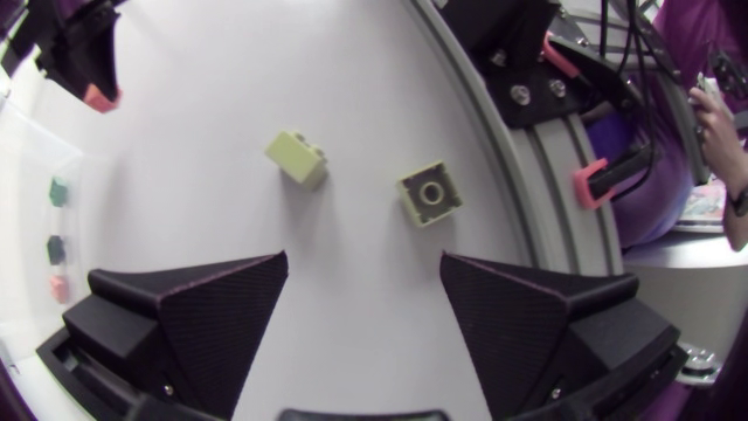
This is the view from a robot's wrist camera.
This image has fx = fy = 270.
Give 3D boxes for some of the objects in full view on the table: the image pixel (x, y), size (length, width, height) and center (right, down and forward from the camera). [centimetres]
1. light green toy block: [304, 163]; [3.4, 2.3, 3.2]; [-4.6, -3.1, 16.3] cm

